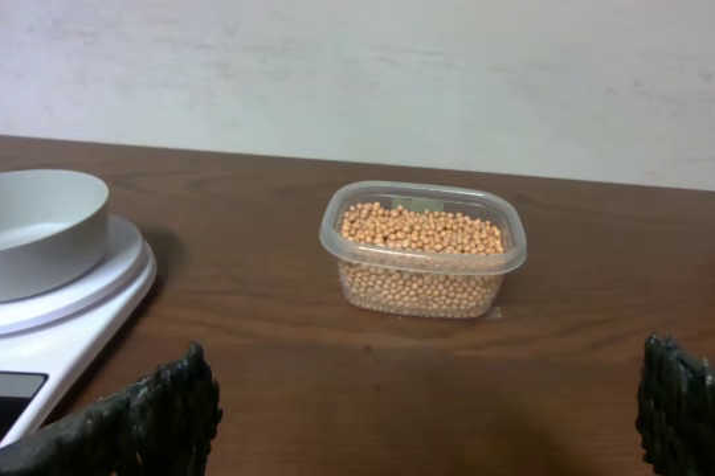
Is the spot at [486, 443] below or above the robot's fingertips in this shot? In the shot, the spot at [486, 443] is below the robot's fingertips.
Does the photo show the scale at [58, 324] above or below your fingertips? In the photo, the scale at [58, 324] is above the fingertips.
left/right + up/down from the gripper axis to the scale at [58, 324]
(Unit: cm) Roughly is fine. The gripper should go 24 cm to the left and 10 cm down.
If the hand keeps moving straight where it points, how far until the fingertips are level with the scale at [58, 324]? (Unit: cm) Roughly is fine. It's 16 cm.
